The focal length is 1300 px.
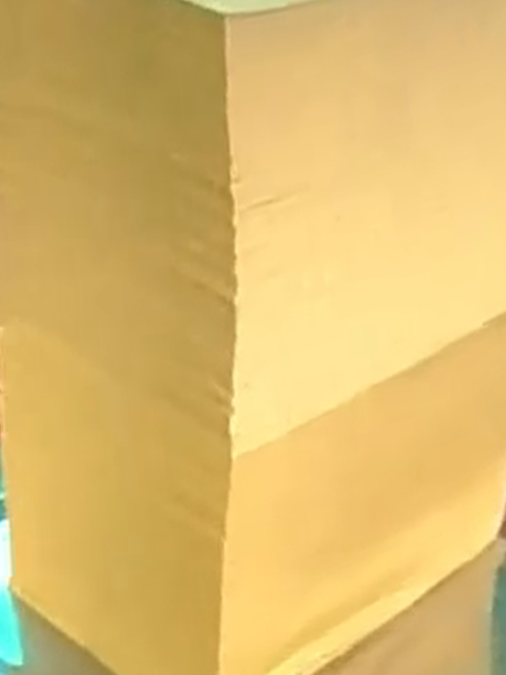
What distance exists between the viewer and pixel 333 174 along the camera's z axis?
36.5 cm

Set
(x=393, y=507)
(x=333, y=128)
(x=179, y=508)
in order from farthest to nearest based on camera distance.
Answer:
(x=393, y=507) → (x=179, y=508) → (x=333, y=128)

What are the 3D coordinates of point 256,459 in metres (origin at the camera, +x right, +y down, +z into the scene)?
(0.001, 0.037, 0.390)

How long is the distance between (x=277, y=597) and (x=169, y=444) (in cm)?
6.6

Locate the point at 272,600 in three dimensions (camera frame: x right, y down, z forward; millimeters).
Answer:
(6, 87, 424)

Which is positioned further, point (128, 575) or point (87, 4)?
point (128, 575)

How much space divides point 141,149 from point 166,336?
0.181ft

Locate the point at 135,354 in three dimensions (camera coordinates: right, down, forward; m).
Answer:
(-0.037, 0.006, 0.409)

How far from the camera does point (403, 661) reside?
511 mm

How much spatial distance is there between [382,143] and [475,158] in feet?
0.159

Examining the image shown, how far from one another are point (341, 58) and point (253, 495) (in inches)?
5.22

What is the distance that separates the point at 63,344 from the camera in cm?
43.4

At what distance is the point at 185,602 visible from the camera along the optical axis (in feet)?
1.363

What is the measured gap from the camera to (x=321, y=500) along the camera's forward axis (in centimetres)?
42.2

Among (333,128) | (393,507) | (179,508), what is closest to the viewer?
(333,128)

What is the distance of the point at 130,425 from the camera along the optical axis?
0.419 metres

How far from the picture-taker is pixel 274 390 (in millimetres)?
384

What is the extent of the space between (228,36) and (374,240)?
0.084 metres

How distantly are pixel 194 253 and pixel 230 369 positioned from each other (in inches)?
1.36

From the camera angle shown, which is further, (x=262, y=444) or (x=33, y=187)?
(x=33, y=187)

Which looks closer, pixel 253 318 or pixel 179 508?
pixel 253 318

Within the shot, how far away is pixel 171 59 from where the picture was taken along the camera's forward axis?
1.161 ft

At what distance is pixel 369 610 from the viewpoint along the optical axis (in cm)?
46.8
